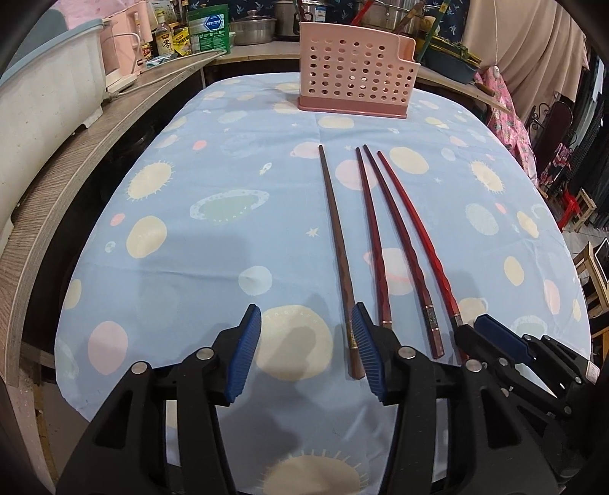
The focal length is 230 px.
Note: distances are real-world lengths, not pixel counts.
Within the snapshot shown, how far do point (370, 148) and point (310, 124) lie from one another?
9.2 centimetres

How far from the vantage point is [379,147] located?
266 mm

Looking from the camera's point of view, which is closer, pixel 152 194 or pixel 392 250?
pixel 392 250

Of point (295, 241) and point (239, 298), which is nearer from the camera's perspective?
point (239, 298)

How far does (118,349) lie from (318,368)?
15.6 centimetres

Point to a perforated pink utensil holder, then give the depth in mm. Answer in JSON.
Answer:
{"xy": [354, 69], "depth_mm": 265}

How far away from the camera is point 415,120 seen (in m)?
0.328

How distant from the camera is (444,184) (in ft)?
0.776

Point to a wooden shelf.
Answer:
(76, 160)

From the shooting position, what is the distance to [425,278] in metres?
0.171

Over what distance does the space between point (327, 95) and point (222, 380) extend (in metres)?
0.367

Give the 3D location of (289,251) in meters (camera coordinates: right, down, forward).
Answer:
(-0.012, 0.004, 0.182)

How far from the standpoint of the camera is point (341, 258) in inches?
7.01

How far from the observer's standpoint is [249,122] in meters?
0.295

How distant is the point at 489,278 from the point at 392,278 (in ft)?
0.357

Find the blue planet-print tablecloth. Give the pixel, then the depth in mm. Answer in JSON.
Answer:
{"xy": [213, 267], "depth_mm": 172}

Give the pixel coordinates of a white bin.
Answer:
(46, 99)

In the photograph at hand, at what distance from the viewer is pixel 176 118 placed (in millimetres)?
321

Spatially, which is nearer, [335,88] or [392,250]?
[392,250]

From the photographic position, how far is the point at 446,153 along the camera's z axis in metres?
0.276

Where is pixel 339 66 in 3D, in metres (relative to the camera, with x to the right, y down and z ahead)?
(0.049, -0.260, 0.261)
